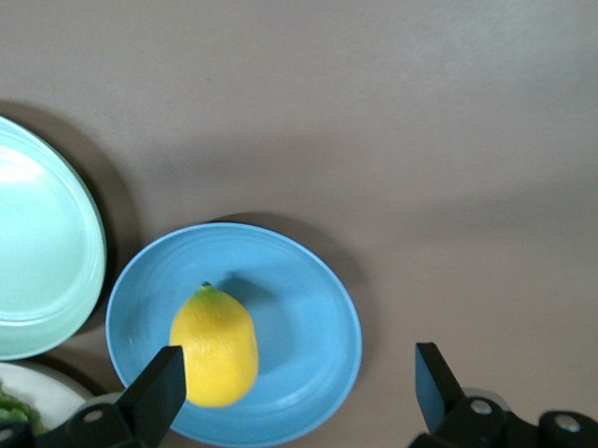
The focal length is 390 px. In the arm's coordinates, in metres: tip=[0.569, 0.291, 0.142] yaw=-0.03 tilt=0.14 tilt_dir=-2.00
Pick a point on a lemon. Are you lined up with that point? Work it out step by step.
Lemon: at (213, 326)
Where the gripper would land: (320, 238)
Gap right in the picture ~ -0.072 m
Gap up in the picture ~ -0.047 m
Picture right, in the arm's axes = (cos(yaw), sin(yaw)) = (cos(-0.03), sin(-0.03)) = (1.000, -0.030)
Picture up, in the arm's axes = (-sin(yaw), cos(yaw)) = (0.030, 1.000)
Move = gap right * picture right + gap up * picture up = -0.072 * (1.000, -0.030) + (-0.047) * (0.030, 1.000) = (-0.073, -0.045) m
Target = tip + move = (0.569, 0.291) + (-0.073, -0.045) = (0.496, 0.246) m
Distance to move = sqrt((-0.073)**2 + (-0.045)**2) = 0.086 m
Lined up (within 0.02 m)? 0.086 >= 0.02, so no
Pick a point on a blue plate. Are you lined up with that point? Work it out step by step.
Blue plate: at (300, 306)
Where the gripper would land: (320, 238)
Gap right in the picture ~ -0.016 m
Gap up in the picture ~ -0.055 m
Picture right, in the arm's axes = (cos(yaw), sin(yaw)) = (cos(-0.03), sin(-0.03)) = (1.000, -0.030)
Picture up, in the arm's axes = (-sin(yaw), cos(yaw)) = (0.030, 1.000)
Move = gap right * picture right + gap up * picture up = -0.016 * (1.000, -0.030) + (-0.055) * (0.030, 1.000) = (-0.018, -0.055) m
Target = tip + move = (0.569, 0.291) + (-0.018, -0.055) = (0.551, 0.236) m
Distance to move = sqrt((-0.018)**2 + (-0.055)**2) = 0.058 m
Lined up (within 0.02 m)? 0.058 >= 0.02, so no
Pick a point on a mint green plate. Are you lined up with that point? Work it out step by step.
Mint green plate: at (53, 240)
Where the gripper would land: (320, 238)
Gap right in the picture ~ -0.208 m
Gap up in the picture ~ 0.000 m
Picture right, in the arm's axes = (cos(yaw), sin(yaw)) = (cos(-0.03), sin(-0.03)) = (1.000, -0.030)
Picture up, in the arm's axes = (-sin(yaw), cos(yaw)) = (0.030, 1.000)
Move = gap right * picture right + gap up * picture up = -0.208 * (1.000, -0.030) + 0.000 * (0.030, 1.000) = (-0.208, 0.006) m
Target = tip + move = (0.569, 0.291) + (-0.208, 0.006) = (0.361, 0.297) m
Distance to move = sqrt((-0.208)**2 + 0.006**2) = 0.208 m
Lined up (within 0.02 m)? 0.208 >= 0.02, so no
